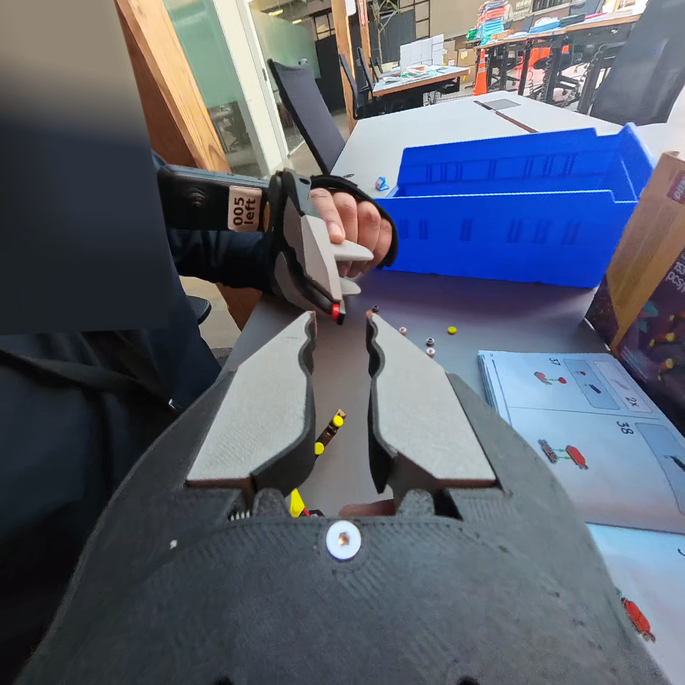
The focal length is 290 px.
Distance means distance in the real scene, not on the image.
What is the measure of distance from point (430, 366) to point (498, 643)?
0.068 metres

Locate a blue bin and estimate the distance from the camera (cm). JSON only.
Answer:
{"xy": [511, 207], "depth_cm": 27.6}

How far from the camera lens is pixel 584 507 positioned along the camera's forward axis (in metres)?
0.168

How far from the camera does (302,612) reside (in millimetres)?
42

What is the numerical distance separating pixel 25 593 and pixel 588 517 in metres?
0.379

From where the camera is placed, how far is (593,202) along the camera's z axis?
246mm

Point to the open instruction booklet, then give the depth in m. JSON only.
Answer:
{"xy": [578, 426], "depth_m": 0.194}

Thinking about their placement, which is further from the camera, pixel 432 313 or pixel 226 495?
pixel 432 313

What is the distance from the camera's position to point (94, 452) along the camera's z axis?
9.09 inches

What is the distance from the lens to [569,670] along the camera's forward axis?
0.037 m

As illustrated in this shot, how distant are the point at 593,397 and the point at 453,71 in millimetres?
3002

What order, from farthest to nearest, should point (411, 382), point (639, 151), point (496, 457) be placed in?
point (639, 151) → point (411, 382) → point (496, 457)

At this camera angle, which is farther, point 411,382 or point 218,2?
point 218,2

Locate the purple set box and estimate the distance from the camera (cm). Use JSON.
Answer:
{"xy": [652, 296], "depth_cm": 20.0}

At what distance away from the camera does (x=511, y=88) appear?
4.728 meters

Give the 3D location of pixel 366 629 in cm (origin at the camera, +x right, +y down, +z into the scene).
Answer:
(0.3, 4.0, 4.0)

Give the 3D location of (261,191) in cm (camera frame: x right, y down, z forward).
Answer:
(-7.2, -13.5, 25.7)

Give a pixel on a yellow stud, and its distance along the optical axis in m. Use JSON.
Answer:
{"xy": [451, 330], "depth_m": 0.296}

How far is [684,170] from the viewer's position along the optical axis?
171 mm

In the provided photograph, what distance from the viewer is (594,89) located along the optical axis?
277.5 cm

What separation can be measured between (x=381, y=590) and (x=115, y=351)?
11.40 inches
